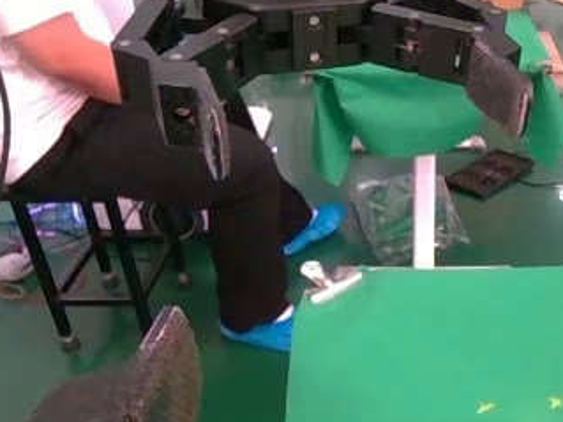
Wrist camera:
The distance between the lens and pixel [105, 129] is 1.37 meters.
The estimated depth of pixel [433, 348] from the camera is 0.78 meters.
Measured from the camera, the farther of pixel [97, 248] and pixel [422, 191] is pixel [97, 248].
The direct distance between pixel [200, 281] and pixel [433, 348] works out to 1.66 meters.
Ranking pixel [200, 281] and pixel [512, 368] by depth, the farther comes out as pixel [200, 281].
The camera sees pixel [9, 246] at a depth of 2.65 meters.
